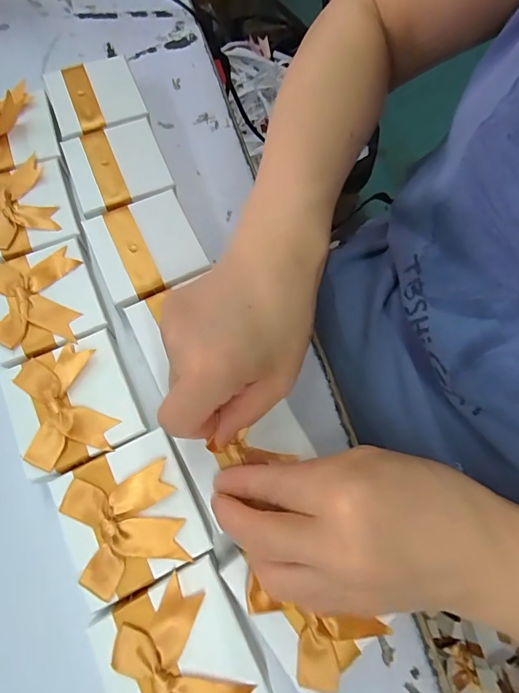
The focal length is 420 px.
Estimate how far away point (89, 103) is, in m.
0.33
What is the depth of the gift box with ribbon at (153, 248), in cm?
29.5
